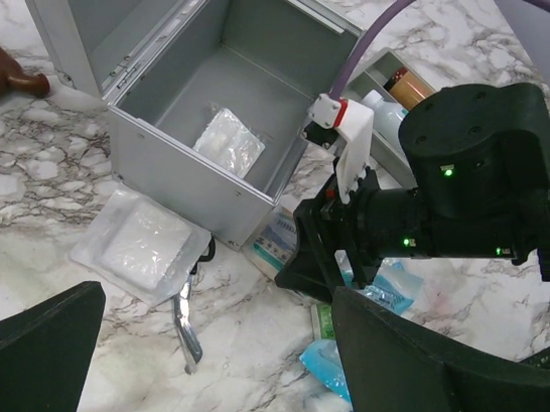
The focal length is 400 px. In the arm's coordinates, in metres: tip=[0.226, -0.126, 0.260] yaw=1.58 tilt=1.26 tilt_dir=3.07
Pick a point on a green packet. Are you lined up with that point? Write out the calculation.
Green packet: pixel (318, 319)
Going straight down, the gripper lands at: (160, 359)
Gap right in the picture: about 0.159 m
Gap up in the picture: about 0.043 m
Picture right, in the arm's axes = (cos(yaw), sin(yaw)) = (cos(1.58), sin(1.58)) = (-0.009, 1.000)
Picture up, in the arm's axes = (-sin(yaw), cos(yaw)) = (-1.000, -0.009)
Move = gap right * picture right + gap up * picture up = 0.159 * (-0.009, 1.000) + 0.043 * (-1.000, -0.009) = (-0.044, 0.159) m
Target = tip + move = (0.226, -0.126) + (-0.044, 0.159) = (0.182, 0.033) m
Distance to move = sqrt((-0.044)^2 + 0.159^2) = 0.165 m
Lined up (within 0.02 m)? 0.165 >= 0.02, so no
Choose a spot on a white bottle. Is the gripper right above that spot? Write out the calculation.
White bottle: pixel (390, 115)
Going straight down, the gripper lands at: (160, 359)
Gap right in the picture: about 0.266 m
Gap up in the picture: about 0.300 m
Picture right, in the arm's axes = (cos(yaw), sin(yaw)) = (cos(1.58), sin(1.58)) = (-0.009, 1.000)
Picture up, in the arm's axes = (-sin(yaw), cos(yaw)) = (-1.000, -0.009)
Move = gap right * picture right + gap up * picture up = 0.266 * (-0.009, 1.000) + 0.300 * (-1.000, -0.009) = (-0.302, 0.263) m
Target = tip + move = (0.226, -0.126) + (-0.302, 0.263) = (-0.076, 0.137) m
Distance to move = sqrt((-0.302)^2 + 0.263^2) = 0.400 m
Lined up (within 0.02 m)? 0.400 >= 0.02, so no
